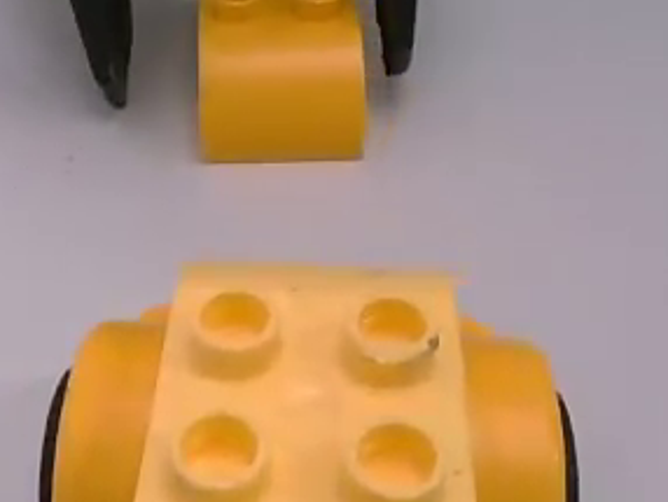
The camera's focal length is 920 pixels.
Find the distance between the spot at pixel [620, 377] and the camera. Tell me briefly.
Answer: 147 millimetres.
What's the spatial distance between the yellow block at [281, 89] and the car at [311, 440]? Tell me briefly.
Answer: Somewhere around 103 millimetres.
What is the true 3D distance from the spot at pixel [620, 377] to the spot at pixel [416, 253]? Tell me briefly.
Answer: Straight line: 41 millimetres.
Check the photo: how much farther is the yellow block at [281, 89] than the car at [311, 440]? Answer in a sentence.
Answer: It's 91 millimetres deeper.
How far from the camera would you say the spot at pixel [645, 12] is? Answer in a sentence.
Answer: I'd estimate 234 millimetres.
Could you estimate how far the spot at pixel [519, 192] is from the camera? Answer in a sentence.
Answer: I'd estimate 180 millimetres.
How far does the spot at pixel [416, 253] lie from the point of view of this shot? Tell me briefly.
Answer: Roughly 165 millimetres.
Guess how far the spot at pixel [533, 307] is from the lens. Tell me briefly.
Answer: About 158 millimetres from the camera.
